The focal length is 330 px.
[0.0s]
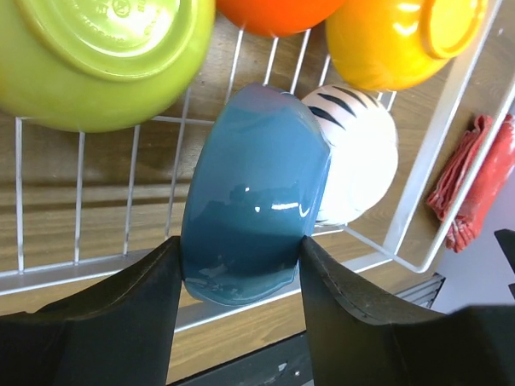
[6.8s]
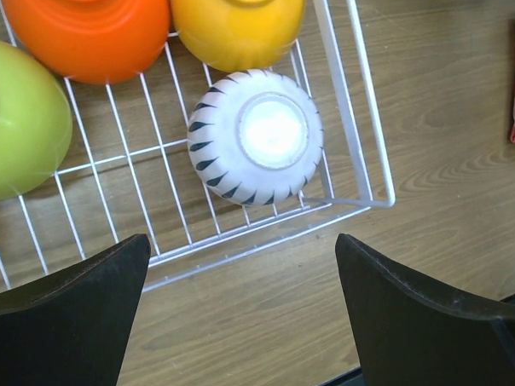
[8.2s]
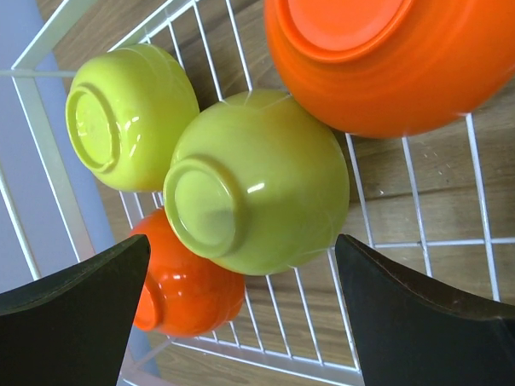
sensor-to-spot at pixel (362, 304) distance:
11.4 cm
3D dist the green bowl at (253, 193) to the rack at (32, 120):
19.9 cm
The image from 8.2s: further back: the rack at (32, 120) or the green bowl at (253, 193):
the rack
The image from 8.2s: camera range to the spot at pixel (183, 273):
22.3 cm
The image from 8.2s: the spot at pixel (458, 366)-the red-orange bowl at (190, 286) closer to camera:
the spot at pixel (458, 366)
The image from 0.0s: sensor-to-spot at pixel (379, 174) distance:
23.9 cm
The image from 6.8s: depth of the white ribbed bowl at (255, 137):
23.4 cm
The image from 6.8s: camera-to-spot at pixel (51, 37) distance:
21.3 cm
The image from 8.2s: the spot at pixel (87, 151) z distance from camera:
24.2 cm
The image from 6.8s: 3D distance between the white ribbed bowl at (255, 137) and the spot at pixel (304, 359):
25.6 cm
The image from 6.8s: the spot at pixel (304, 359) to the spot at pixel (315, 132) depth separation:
9.8 cm
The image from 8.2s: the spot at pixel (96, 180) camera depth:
43.7 cm
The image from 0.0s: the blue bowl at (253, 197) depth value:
12.6 cm
